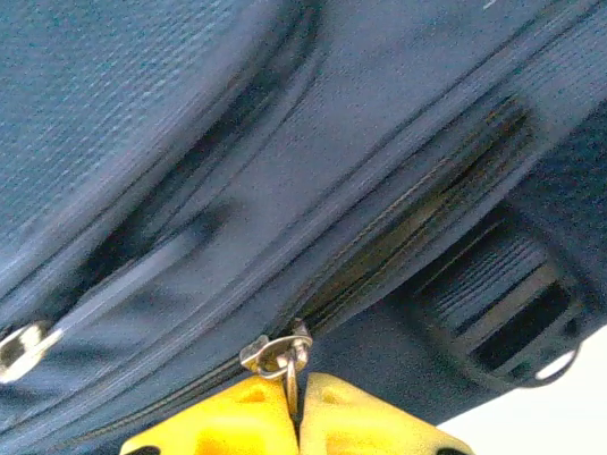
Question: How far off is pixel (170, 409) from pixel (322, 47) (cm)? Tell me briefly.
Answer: Close to 9.2cm.

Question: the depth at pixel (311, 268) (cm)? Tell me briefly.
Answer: Maybe 9.9cm.

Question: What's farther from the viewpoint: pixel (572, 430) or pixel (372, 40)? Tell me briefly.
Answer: It would be pixel (572, 430).

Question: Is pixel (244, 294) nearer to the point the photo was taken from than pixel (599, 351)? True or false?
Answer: true

